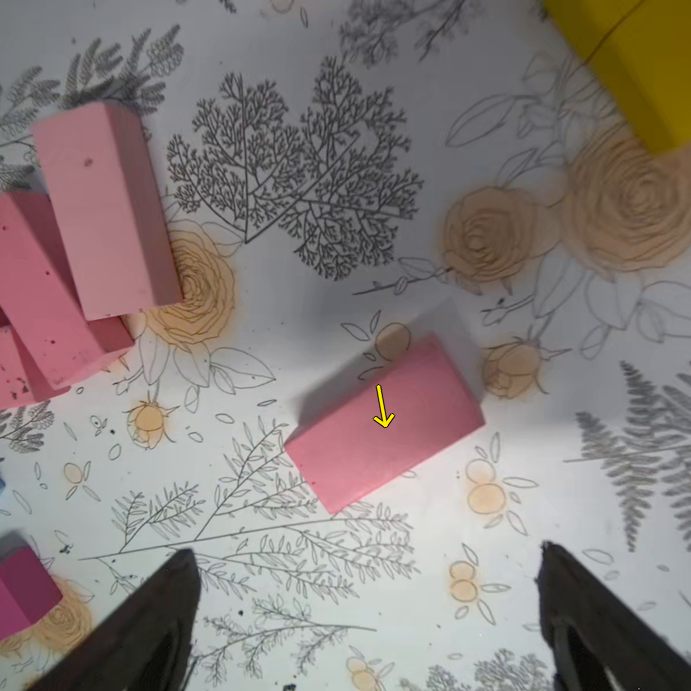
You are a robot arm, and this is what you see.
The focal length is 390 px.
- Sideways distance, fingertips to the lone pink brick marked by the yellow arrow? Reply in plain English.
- It comes to 0.006 m to the right.
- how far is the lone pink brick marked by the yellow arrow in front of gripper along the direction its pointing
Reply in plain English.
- 0.037 m or so.
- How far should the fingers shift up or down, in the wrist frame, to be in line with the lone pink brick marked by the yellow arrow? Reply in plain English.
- You need 0.012 m up.
